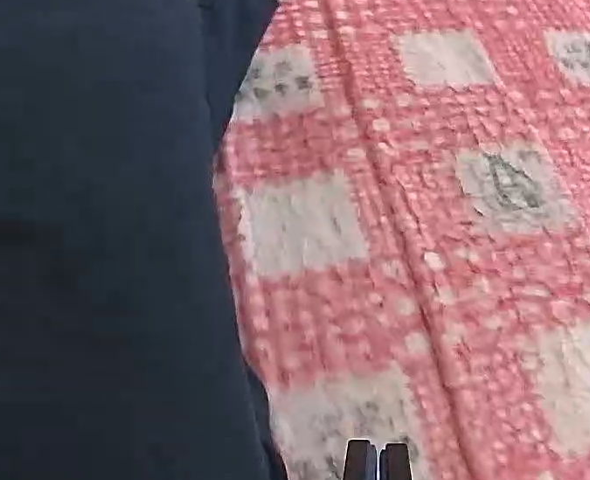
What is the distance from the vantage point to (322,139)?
8.12 inches

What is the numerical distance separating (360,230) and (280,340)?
48 mm

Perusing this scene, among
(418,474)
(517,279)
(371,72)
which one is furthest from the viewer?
(371,72)

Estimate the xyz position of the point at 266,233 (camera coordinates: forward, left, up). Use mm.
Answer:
(184, 10, 2)

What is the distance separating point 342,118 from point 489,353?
10.9 cm

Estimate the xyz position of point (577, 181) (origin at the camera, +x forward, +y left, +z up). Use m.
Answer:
(0.195, -0.112, 0.027)

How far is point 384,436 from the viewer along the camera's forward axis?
144 mm

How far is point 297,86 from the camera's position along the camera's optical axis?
223mm

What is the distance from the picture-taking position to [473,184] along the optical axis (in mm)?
193

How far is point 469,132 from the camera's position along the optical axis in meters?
0.207

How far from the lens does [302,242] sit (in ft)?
0.593

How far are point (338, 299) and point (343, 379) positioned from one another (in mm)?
26

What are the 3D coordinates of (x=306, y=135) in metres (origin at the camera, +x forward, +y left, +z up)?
(0.208, -0.004, 0.041)

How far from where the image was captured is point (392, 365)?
0.156m

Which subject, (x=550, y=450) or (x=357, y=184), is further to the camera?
(x=357, y=184)

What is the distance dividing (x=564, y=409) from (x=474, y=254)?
0.199 feet

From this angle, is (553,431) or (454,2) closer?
(553,431)

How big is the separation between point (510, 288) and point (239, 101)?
0.428 ft

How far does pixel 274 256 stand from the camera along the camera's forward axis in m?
0.178

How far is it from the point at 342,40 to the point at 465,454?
0.187 metres

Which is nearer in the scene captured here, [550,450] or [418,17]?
[550,450]

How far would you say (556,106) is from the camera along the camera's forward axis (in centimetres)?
21.9

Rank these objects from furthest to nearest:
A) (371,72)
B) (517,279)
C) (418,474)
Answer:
(371,72), (517,279), (418,474)
